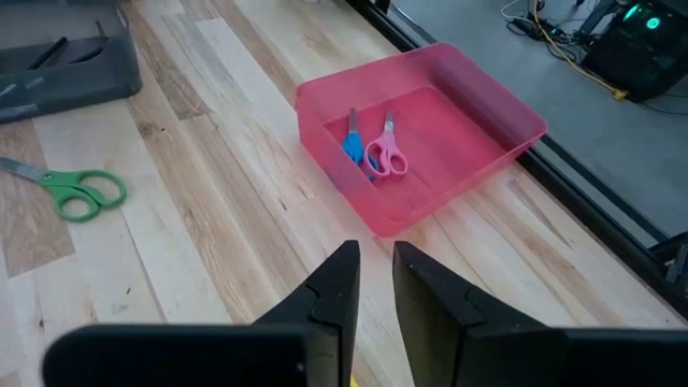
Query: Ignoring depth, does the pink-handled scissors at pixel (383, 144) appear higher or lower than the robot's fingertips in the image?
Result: In the image, the pink-handled scissors at pixel (383, 144) appears higher than the robot's fingertips.
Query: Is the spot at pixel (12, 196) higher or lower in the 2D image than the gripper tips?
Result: In the 2D image, the spot at pixel (12, 196) appears higher than the gripper tips.
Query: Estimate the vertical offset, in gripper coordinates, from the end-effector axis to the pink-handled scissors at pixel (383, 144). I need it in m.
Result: It's 0.036 meters down in the gripper's frame.
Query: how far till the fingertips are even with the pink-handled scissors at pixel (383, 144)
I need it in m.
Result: Approximately 0.326 meters.
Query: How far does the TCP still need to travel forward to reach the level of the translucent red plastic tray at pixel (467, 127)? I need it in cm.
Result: About 39.7 centimeters, forward only.
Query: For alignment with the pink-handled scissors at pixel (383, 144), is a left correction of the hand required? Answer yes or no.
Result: No
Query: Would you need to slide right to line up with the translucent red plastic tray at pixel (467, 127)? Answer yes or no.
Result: Yes
